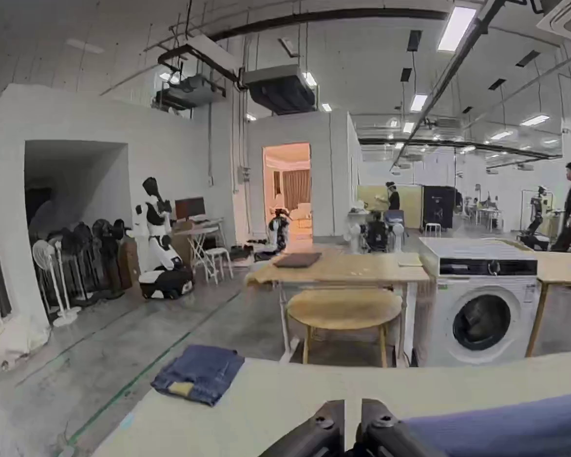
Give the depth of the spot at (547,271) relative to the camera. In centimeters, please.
Around 107.1 centimeters.

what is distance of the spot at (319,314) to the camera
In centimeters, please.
Around 160.4 centimeters.

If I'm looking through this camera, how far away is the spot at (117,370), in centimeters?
Around 188.2 centimeters.

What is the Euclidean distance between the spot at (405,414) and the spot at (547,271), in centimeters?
Around 131.4 centimeters.

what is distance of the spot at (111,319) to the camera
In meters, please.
Around 2.901 meters.

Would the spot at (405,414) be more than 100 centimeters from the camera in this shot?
Nope.

